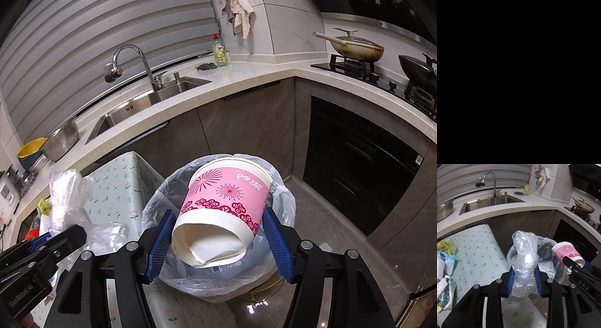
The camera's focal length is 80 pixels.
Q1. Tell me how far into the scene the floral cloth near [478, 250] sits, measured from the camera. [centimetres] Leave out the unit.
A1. 30.2

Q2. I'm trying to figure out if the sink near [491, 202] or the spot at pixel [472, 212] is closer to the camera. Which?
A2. spot at pixel [472, 212]

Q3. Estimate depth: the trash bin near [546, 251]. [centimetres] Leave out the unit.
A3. 40.2

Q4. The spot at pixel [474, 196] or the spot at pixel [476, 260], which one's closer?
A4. spot at pixel [476, 260]

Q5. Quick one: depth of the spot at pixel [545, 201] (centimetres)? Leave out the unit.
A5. 79.5

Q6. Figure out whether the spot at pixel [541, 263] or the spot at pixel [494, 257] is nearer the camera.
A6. spot at pixel [541, 263]

